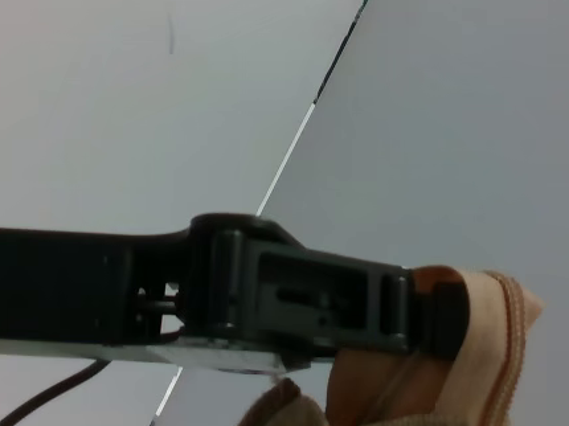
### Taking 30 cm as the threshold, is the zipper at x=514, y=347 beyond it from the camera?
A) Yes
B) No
B

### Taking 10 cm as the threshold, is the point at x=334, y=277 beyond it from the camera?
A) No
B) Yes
B

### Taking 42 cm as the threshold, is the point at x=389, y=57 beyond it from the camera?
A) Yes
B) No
A

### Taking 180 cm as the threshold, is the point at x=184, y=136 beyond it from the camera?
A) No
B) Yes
A

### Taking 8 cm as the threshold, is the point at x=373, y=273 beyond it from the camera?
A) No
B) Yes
B

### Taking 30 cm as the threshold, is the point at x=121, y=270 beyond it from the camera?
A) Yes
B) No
B

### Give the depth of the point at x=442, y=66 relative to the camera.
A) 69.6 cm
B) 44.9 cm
A

